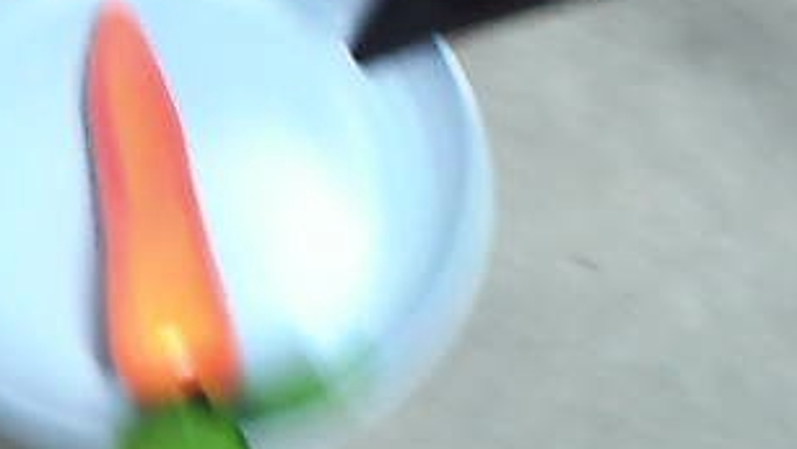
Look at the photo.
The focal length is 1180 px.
Input: Would you mind estimating how wide the carrot at <167, 279> is? Report lengths in centimeters. Roughly is fine. Format: JSON
Output: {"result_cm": 3}
